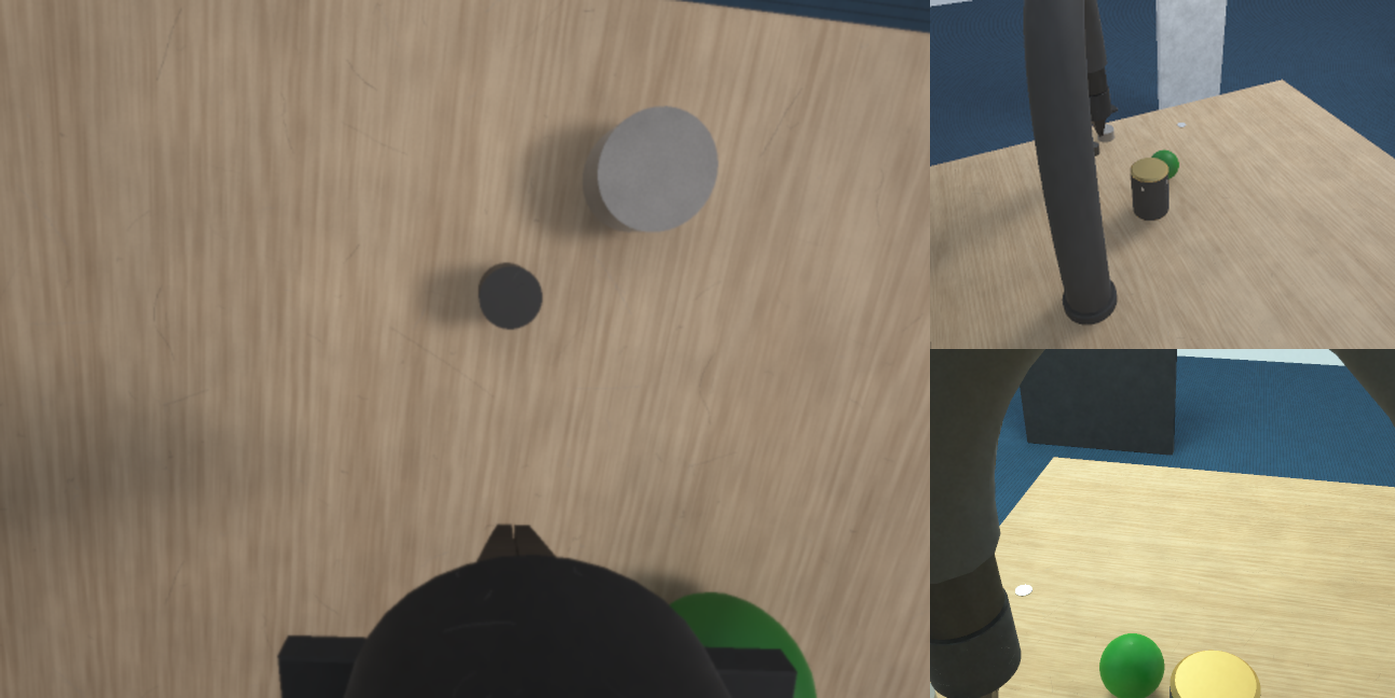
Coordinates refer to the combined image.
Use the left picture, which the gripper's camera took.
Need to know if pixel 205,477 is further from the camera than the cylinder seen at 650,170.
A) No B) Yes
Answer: B) Yes
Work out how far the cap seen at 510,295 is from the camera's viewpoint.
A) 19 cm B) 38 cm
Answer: A) 19 cm
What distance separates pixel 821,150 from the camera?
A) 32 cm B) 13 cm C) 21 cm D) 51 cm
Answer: C) 21 cm
